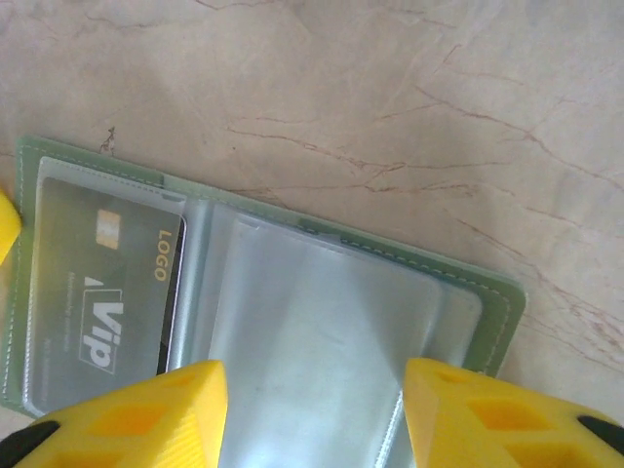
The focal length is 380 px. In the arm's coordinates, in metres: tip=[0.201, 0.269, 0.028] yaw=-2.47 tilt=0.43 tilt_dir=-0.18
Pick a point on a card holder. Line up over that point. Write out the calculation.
Card holder: pixel (322, 283)
Spot straight below the gripper: (329, 352)
Error right in the image ≈ -0.002 m
Error up in the image ≈ 0.020 m
Image right, in the arm's axes = (cos(yaw), sin(yaw)) = (cos(-2.47), sin(-2.47)) = (-0.783, -0.622)
Image up, in the arm's axes = (-sin(yaw), cos(yaw)) = (0.622, -0.783)
Move = error right * image right + error up * image up = -0.002 * (-0.783, -0.622) + 0.020 * (0.622, -0.783) = (0.014, -0.014) m
Target = tip + move = (0.201, 0.269) + (0.014, -0.014) = (0.215, 0.255) m
Length of the move = sqrt(0.014^2 + (-0.014)^2) = 0.01980 m
Lined up before the move (within 0.02 m)? 0.01980 < 0.02, so yes
